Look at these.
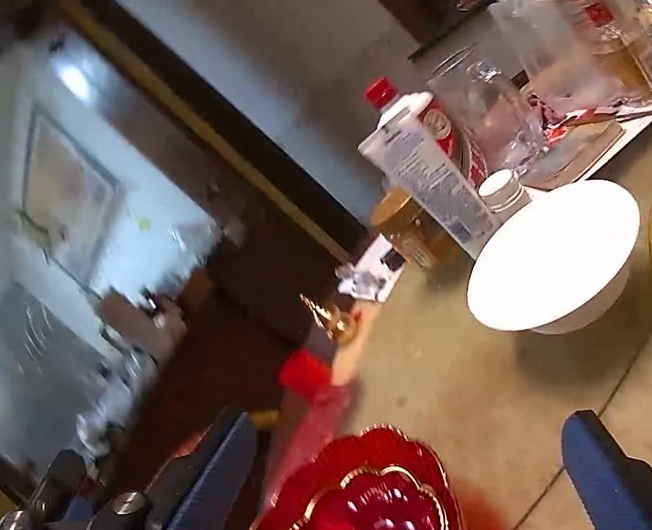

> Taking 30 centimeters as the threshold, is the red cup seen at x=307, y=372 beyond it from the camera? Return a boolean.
true
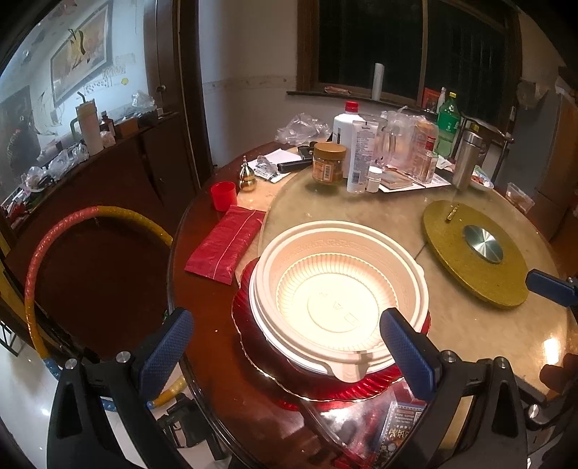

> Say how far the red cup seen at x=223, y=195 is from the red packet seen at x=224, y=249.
~13.8 centimeters
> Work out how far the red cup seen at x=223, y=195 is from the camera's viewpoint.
~42.8 centimeters
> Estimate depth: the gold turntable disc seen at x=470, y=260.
~31.6 centimeters
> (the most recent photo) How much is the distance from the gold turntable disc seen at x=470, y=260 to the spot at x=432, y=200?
~23.1 centimeters
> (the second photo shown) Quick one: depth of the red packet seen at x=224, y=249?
~34.5 centimeters
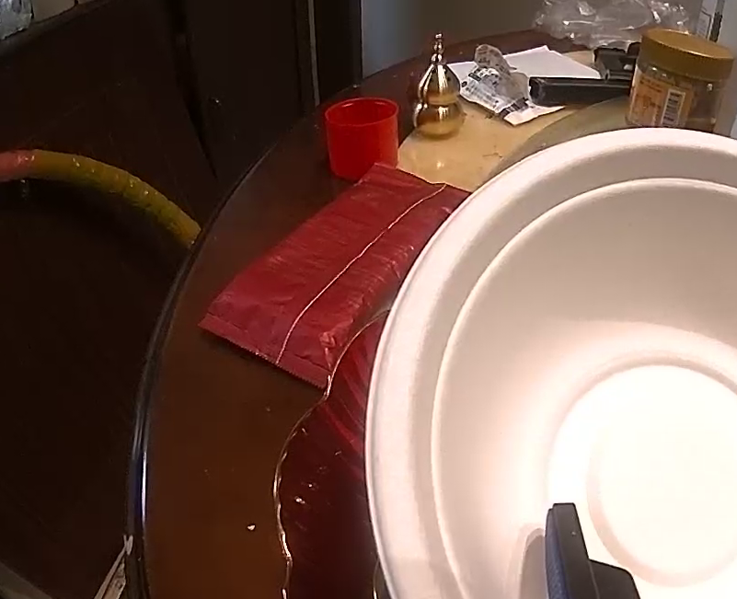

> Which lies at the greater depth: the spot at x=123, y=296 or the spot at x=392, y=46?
the spot at x=392, y=46
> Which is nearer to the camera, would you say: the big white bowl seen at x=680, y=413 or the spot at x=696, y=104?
the big white bowl seen at x=680, y=413
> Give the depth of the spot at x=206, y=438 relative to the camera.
~25.1 centimeters
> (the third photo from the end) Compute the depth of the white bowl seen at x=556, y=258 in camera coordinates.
~26.8 centimeters
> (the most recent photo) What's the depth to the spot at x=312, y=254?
~31.5 centimeters
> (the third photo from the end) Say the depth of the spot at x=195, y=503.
~8.1 centimeters
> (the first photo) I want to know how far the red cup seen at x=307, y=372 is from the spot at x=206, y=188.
~125.7 centimeters
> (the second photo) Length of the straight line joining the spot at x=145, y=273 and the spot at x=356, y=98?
~170.2 centimeters
